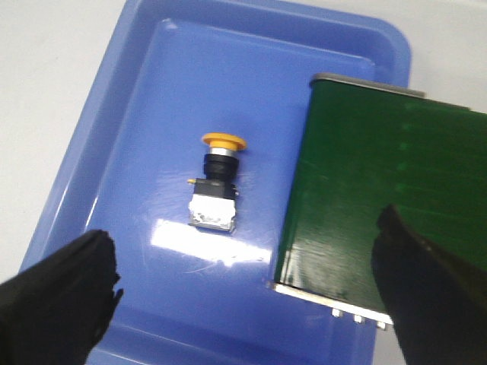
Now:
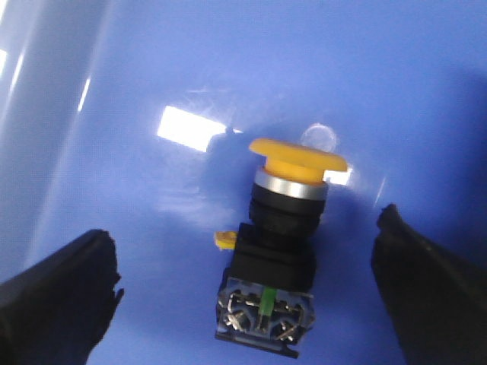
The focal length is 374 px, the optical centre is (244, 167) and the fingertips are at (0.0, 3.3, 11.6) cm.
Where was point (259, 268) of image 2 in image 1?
[207, 189]
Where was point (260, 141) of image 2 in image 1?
[207, 133]
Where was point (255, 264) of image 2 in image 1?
[205, 187]
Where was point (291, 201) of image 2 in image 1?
[221, 157]
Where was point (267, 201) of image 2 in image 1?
[210, 158]
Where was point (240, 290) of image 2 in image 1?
[199, 200]
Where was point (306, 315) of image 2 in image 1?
[231, 210]
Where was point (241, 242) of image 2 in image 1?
[198, 180]
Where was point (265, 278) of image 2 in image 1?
[210, 193]
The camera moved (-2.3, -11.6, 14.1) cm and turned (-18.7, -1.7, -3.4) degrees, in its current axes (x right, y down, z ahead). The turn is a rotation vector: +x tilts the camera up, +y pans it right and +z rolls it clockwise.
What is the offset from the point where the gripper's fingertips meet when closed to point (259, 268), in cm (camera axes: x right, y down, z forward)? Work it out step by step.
Same point in image 1: (207, 189)
Lens distortion: small
Without the rotation = (207, 189) rotated by (18.7, 1.7, 3.4) degrees = (220, 63)
Shift in y = 63 - 268 = -205 px
Pixels from centre = 63 - 167 = -104 px
Depth = (focal length * move down - pixels from centre * move ahead) / shift = (374 * (-11.6) - (-104) * 14.1) / (-205) = (-4338.4 - (-1466.4)) / (-205) = -2872 / (-205) = 14.0 cm
Right of the camera = (x - centre x) * depth / focal length = (259 - 244) * 14.0 / 374 = 0.6 cm
Down from the camera = (y - centre y) * depth / focal length = (268 - 167) * 14.0 / 374 = 3.8 cm
From the fingertips = (right, down, depth) - fingertips = (0.6, 3.8, 14.0) - (0.0, 3.3, 11.6) = (0.6, 0.5, 2.4) cm
Would closing now pinch that exact spot? no
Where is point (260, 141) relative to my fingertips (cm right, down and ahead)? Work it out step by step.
Same point in image 1: (207, 133)
Lens distortion: small
Without the rotation = (207, 133) rotated by (18.7, 1.7, 3.4) degrees = (222, 0)
Shift in y = 0 - 141 = -141 px
Pixels from centre = 0 - 167 = -167 px
Depth = (focal length * move down - pixels from centre * move ahead) / shift = (374 * (-11.6) - (-167) * 14.1) / (-141) = (-4338.4 - (-2354.7)) / (-141) = -1983.7 / (-141) = 14.1 cm
Right of the camera = (x - centre x) * depth / focal length = (260 - 244) * 14.1 / 374 = 0.6 cm
Down from the camera = (y - centre y) * depth / focal length = (141 - 167) * 14.1 / 374 = -1.0 cm
From the fingertips = (right, down, depth) - fingertips = (0.6, -1.0, 14.1) - (0.0, 3.3, 11.6) = (0.6, -4.3, 2.5) cm
Would closing now pinch that exact spot? no
